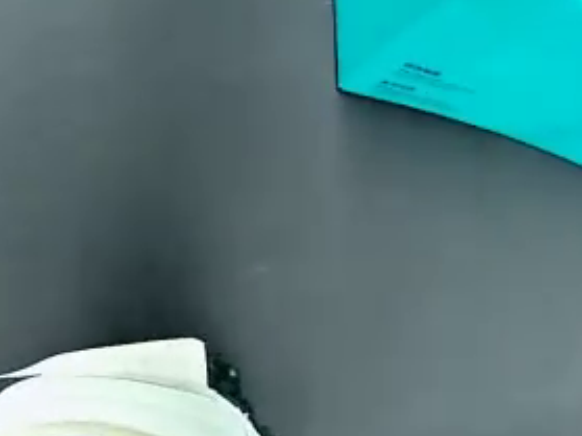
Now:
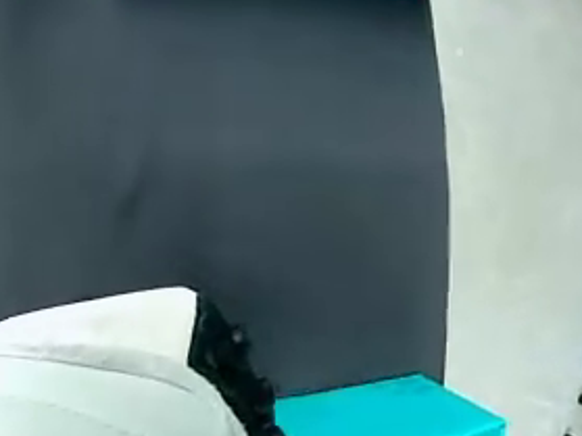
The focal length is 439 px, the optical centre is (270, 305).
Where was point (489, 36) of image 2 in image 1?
hidden
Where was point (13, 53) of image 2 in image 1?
[148, 234]
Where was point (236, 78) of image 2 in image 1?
[488, 316]
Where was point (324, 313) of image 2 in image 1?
out of view
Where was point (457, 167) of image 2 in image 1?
hidden
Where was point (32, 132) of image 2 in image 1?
hidden
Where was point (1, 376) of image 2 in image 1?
moved
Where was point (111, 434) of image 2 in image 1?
moved
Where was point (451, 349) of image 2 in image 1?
out of view
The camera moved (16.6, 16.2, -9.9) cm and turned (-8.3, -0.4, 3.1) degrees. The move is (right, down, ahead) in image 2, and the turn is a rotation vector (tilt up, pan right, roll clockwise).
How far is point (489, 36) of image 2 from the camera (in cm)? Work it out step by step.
Same point in image 1: hidden, so can't triangulate
Estimated depth ≈ 130.3 cm
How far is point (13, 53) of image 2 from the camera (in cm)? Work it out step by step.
Same point in image 1: (148, 234)
Lens distortion: too large to triangulate
Estimated depth ≈ 28.6 cm
